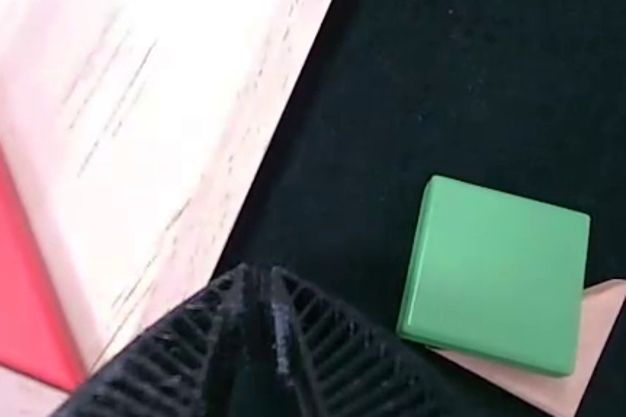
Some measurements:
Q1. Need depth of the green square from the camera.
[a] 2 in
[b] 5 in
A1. b

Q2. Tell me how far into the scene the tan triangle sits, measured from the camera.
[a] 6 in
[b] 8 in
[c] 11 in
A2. a

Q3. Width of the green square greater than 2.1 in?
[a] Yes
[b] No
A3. b

